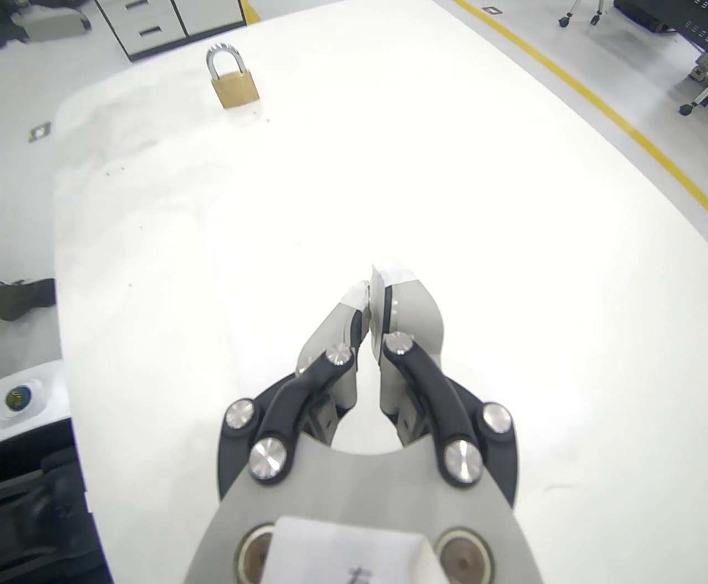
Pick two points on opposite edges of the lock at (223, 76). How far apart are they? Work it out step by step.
Real size: about 4.3 cm
Endpoints: (210, 82), (246, 68)
Apparent size = sqrt((246 - 210)^2 + (82 - 68)^2) = 39 px
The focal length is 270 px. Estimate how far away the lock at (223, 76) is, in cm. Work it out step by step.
Distance = focal length * real size / apparent size = 270 * 4.3 / 39 = 29.8 cm
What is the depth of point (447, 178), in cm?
26.2
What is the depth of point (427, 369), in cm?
7.9
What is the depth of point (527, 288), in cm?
21.8
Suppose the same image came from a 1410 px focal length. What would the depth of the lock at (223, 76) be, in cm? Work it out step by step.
Distance = focal length * real size / apparent size = 1410 * 4.3 / 39 = 155.5 cm
